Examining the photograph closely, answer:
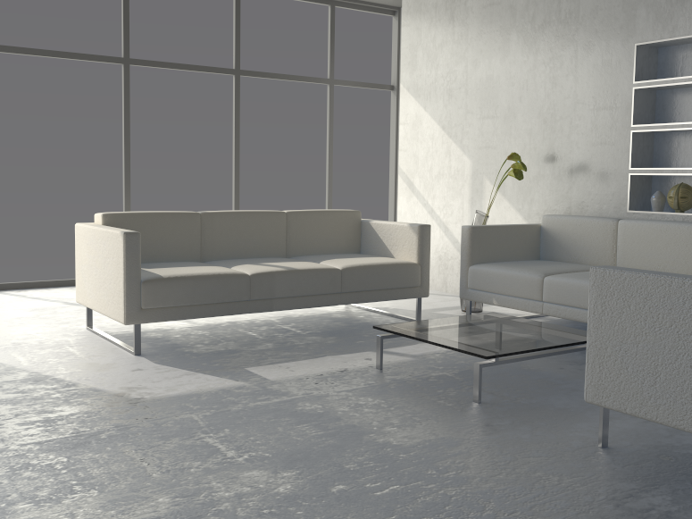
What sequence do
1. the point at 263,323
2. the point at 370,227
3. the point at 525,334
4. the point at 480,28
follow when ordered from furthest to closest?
the point at 480,28 → the point at 370,227 → the point at 263,323 → the point at 525,334

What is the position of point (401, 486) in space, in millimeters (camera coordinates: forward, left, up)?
(2228, -155, -635)

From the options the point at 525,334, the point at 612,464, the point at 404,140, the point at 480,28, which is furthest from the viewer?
the point at 404,140

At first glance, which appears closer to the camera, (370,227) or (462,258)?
(462,258)

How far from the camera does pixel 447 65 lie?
5943 millimetres

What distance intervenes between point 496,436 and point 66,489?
4.48 feet

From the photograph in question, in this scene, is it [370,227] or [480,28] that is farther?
[480,28]

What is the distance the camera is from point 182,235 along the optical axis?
4.48 meters

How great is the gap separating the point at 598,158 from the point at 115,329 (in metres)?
3.05

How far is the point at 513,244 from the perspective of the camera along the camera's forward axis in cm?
484

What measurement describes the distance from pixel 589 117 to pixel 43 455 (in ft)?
12.4

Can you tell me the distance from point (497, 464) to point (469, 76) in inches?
154

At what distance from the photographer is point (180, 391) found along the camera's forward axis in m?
3.16

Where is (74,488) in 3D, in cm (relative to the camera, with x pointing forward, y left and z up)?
(218, 74, -63)

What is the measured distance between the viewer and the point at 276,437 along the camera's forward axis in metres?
2.63

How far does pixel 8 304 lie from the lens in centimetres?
521

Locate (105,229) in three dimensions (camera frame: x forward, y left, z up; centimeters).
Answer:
(391, 119, 15)

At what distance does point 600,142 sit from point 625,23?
2.32ft

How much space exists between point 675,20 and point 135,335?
3.36 meters

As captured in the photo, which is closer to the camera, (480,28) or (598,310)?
(598,310)

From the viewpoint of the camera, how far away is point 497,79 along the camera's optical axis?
553 cm

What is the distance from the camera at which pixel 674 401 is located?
227 centimetres

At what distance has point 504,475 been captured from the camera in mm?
2321
